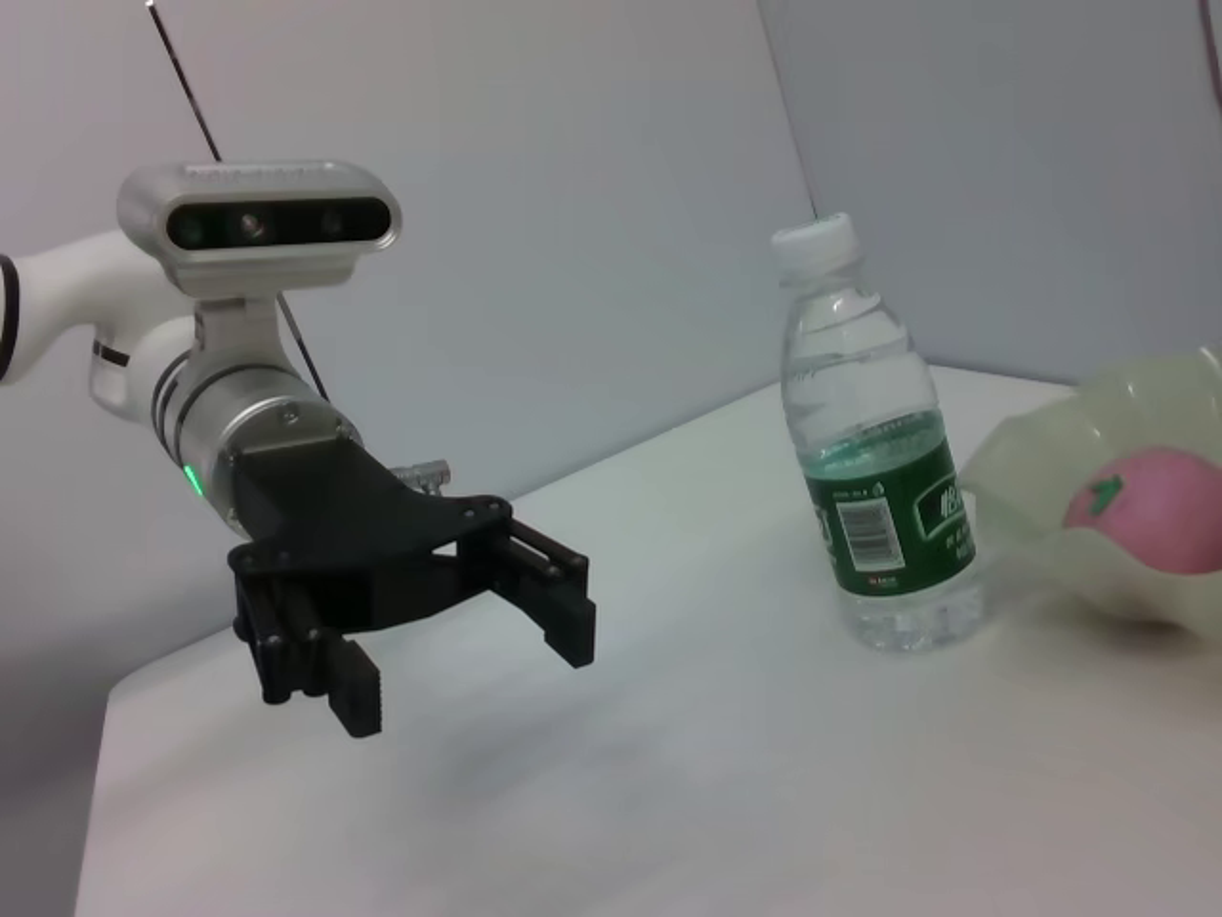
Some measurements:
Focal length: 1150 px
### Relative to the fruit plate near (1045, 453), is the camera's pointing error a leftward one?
Yes

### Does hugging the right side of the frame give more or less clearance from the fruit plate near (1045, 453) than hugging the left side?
Less

